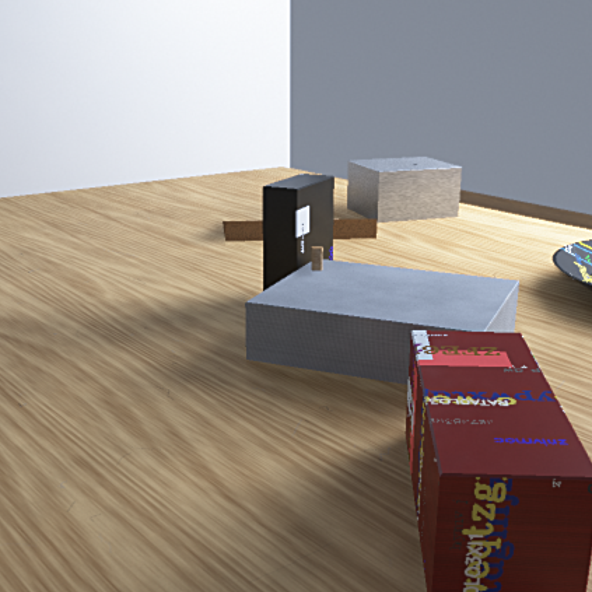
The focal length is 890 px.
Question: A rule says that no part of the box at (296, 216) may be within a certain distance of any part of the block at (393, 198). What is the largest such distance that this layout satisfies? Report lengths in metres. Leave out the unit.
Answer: 0.232

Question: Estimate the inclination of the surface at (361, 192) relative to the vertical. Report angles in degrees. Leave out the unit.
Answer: 0

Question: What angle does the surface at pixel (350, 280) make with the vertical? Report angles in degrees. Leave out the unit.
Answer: 90

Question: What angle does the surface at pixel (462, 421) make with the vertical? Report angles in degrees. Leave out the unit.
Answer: 90

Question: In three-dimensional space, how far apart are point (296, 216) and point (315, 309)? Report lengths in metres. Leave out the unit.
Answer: 0.101

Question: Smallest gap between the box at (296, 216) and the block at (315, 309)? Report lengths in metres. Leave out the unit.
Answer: 0.004

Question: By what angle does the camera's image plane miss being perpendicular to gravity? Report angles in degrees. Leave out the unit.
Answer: 73

